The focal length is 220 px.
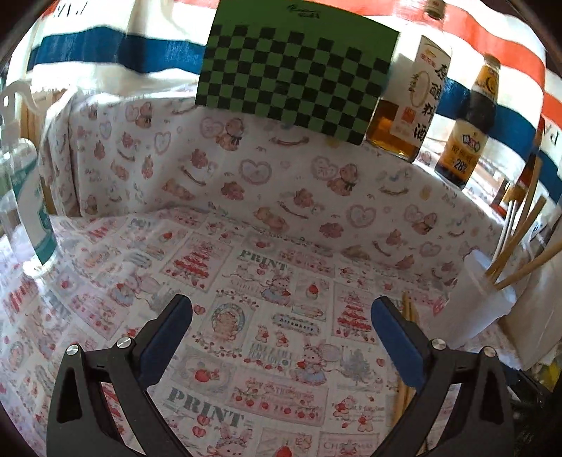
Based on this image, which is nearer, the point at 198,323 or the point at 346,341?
the point at 198,323

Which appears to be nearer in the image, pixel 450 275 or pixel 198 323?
pixel 198 323

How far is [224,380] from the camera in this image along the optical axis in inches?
5.00

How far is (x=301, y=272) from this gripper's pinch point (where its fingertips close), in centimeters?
11.2

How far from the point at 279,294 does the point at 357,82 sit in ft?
0.70

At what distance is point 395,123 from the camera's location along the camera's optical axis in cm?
19.1

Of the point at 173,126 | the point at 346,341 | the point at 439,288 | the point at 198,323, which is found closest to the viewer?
the point at 198,323

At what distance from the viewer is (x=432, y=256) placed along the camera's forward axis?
0.869 ft

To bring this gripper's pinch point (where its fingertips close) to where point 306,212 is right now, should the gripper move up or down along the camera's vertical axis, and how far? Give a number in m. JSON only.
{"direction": "up", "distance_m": 0.061}

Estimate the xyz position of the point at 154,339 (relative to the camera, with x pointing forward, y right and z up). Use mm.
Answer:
(67, -49, -41)

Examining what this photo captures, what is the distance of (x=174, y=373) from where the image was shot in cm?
11.8

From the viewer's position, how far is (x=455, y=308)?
178mm

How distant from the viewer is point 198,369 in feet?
0.42

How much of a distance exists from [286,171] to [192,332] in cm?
18.2

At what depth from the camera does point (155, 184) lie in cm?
25.3

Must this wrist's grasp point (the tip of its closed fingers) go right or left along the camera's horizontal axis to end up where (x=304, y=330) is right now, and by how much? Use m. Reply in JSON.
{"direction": "right", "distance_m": 0.023}

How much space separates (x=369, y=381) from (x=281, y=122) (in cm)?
25.9

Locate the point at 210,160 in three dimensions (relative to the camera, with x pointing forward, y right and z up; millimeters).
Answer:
(230, -80, 86)

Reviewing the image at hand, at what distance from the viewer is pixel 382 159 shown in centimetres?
20.6

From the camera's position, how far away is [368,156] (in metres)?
0.21

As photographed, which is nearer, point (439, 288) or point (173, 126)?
point (173, 126)

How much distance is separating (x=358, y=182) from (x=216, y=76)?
186mm

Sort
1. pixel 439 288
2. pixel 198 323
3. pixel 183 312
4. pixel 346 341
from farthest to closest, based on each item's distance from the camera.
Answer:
1. pixel 439 288
2. pixel 346 341
3. pixel 198 323
4. pixel 183 312

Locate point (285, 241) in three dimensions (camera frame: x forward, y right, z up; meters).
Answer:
(0.276, 0.007, -0.008)

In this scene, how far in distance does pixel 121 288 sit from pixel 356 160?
0.877ft

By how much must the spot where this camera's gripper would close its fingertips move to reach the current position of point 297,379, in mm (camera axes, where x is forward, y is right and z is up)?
(10, 14, -77)

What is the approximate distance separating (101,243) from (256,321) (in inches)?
8.75
